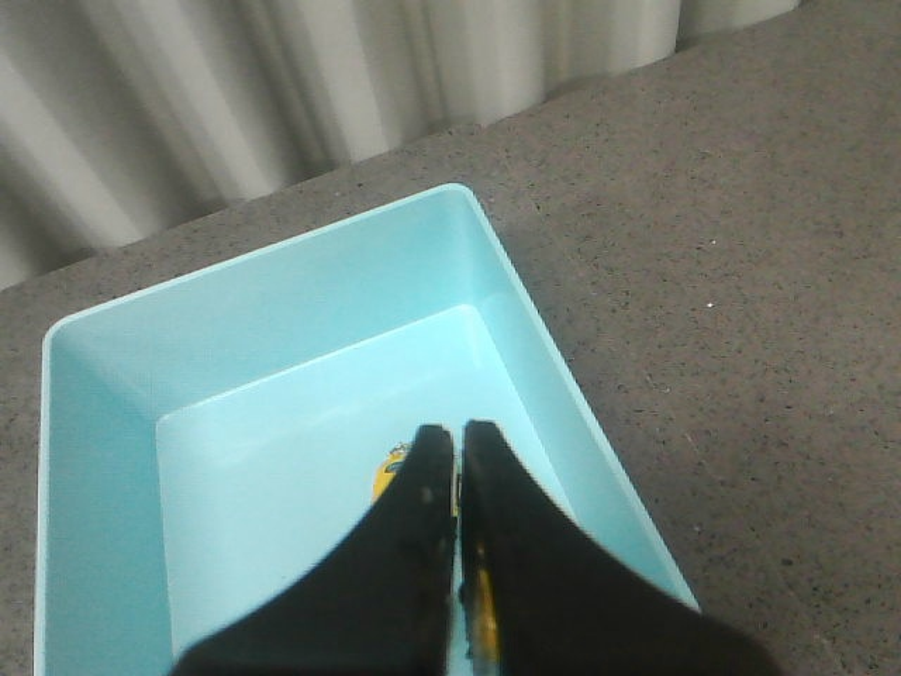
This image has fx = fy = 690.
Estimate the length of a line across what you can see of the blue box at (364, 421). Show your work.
Physical span ≈ 24.1 cm
Endpoints: (40, 464), (580, 394)
Span in pixels = √((580 − 40)² + (464 − 394)²) = 545 px
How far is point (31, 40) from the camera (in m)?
0.42
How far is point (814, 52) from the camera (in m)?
0.56
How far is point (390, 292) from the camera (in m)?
0.42
